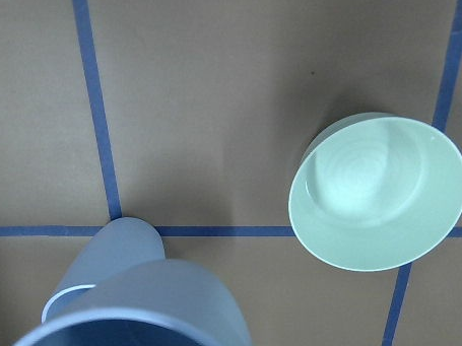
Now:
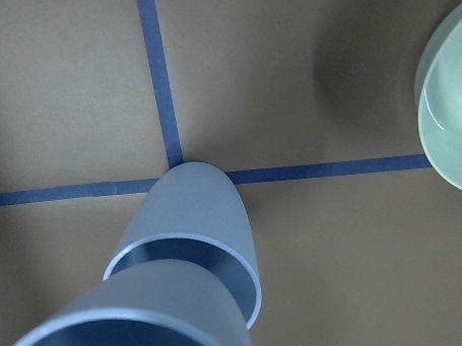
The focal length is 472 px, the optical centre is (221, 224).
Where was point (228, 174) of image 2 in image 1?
[157, 228]
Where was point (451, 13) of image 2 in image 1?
[323, 131]
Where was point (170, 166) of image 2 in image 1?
[111, 219]
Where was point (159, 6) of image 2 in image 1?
[107, 104]
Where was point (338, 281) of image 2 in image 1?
[244, 316]
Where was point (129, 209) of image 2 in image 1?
[77, 248]
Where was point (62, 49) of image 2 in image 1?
[30, 126]
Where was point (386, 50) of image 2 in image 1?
[277, 150]
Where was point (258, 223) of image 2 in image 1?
hidden
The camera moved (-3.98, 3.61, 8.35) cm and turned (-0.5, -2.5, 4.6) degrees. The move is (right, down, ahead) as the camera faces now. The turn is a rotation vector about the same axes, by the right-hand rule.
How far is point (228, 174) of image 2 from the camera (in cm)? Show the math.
Match in image 1: (157, 228)
Lens distortion: small
With the camera's turn undone = (157, 228) rotated by (0.5, 2.5, -4.6) degrees = (178, 228)
Disparity in y = 228 - 174 = 54 px
Pixels from centre = 228 - 224 = 4 px
Depth = (focal length * move down - pixels from centre * move ahead) / disparity = (472 * 3.61 - 4 * 8.35) / 54 = (1703.92 - 33.4) / 54 = 1670.52 / 54 = 30.9 cm
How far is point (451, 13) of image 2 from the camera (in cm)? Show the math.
Match in image 1: (323, 131)
Lens distortion: small
With the camera's turn undone = (323, 131) rotated by (0.5, 2.5, -4.6) degrees = (337, 117)
Disparity in x = 337 - 451 = -114 px
Pixels from centre = 337 - 221 = 116 px
Depth = (focal length * move right - pixels from centre * move ahead) / disparity = (472 * (-3.98) - 116 * 8.35) / (-114) = (-1878.56 - 968.6) / (-114) = -2847.16 / (-114) = 25.0 cm
